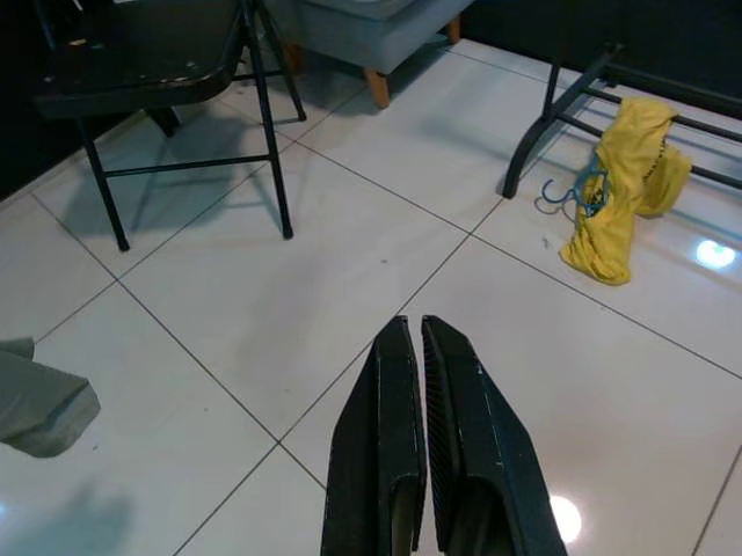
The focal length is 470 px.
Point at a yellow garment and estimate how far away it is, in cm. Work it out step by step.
Location: (630, 150)
Endpoints: (588, 273), (668, 106)
Apparent size = √((668 − 588)² + (273 − 106)²) = 185 px
Actual size ≈ 36.7 cm
Distance from the camera = focal length × actual size ÷ apparent size = 470 × 36.7 ÷ 185 = 93.2 cm
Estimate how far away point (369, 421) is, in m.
0.078
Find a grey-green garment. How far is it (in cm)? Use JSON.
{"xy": [50, 404], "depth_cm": 37.9}
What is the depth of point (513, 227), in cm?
98.1
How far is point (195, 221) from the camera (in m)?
1.096
